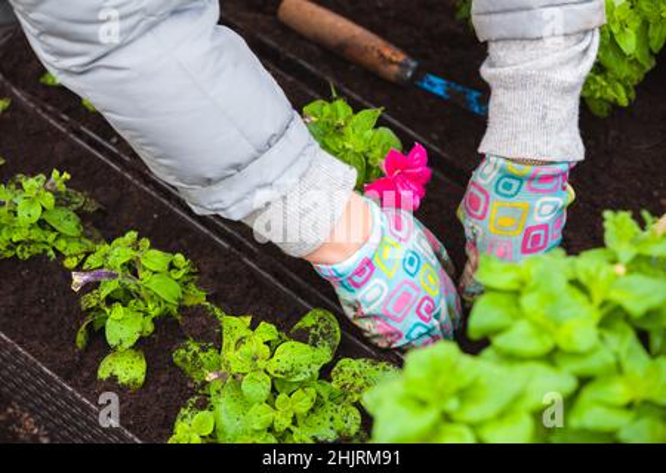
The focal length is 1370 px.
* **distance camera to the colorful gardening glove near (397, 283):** 44.2 in
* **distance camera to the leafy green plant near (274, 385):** 44.4 in
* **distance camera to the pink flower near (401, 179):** 46.1 in
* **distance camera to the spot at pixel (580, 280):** 32.8 in
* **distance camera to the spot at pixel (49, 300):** 48.9 in
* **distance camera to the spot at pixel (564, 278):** 32.4 in
